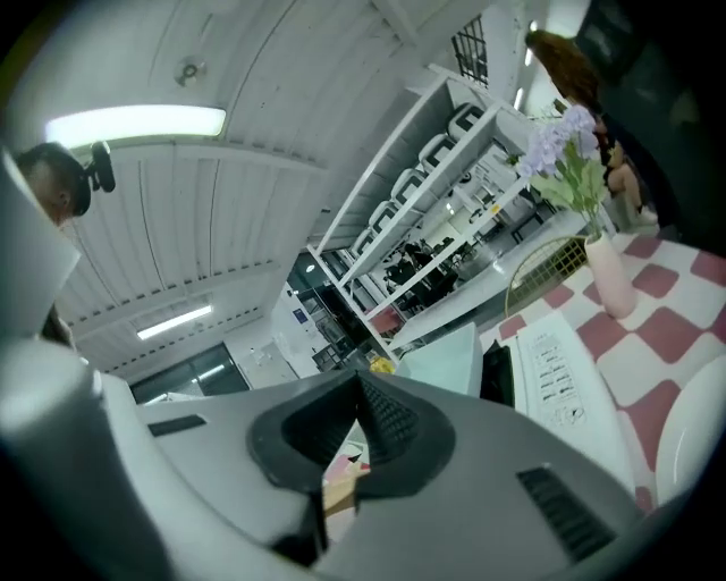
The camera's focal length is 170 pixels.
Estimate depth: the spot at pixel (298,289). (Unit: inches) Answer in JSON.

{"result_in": 212.8}

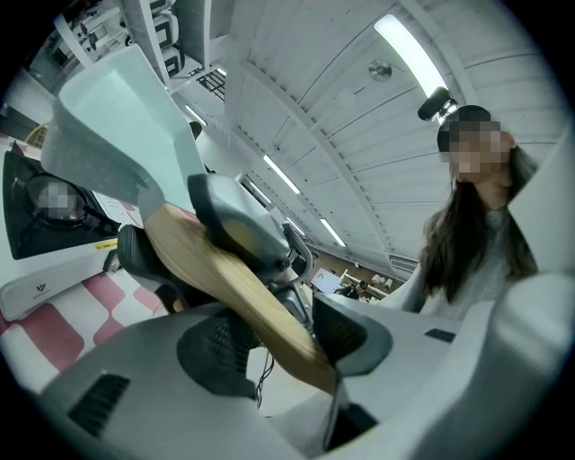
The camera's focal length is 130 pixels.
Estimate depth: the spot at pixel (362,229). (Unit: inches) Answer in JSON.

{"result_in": 131.6}

